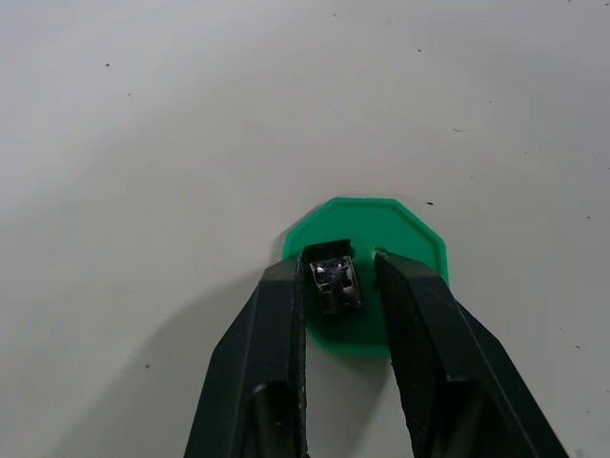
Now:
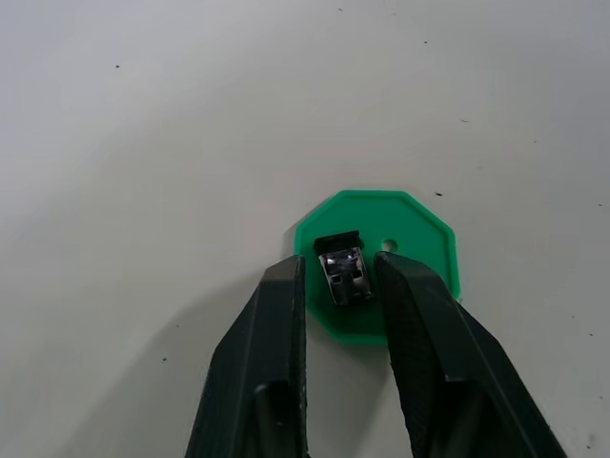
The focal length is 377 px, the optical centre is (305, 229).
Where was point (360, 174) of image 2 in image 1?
[352, 181]
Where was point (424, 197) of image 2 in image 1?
[415, 205]
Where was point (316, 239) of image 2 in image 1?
[307, 247]
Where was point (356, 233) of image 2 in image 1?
[347, 241]
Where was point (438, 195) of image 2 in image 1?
[429, 204]
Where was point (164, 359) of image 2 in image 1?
[150, 368]
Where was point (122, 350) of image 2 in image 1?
[106, 359]
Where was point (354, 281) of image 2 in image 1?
[343, 290]
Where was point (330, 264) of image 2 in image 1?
[320, 273]
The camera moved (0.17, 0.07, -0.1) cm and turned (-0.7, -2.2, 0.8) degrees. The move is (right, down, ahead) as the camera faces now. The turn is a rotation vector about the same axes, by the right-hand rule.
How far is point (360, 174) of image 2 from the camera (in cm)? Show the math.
In image 1: (352, 181)
Lens distortion: small
Corrected for the turn = (352, 181) rotated by (0.7, 2.2, -0.8) degrees = (366, 175)
Parallax in x = 366 − 360 = 6 px, too small to triangulate
Estimated depth ≈ 12.7 cm
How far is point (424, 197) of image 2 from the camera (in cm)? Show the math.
In image 1: (415, 205)
Lens distortion: small
Corrected for the turn = (415, 205) rotated by (0.7, 2.2, -0.8) degrees = (431, 198)
Parallax in x = 431 − 424 = 7 px, too small to triangulate
Estimated depth ≈ 12.0 cm
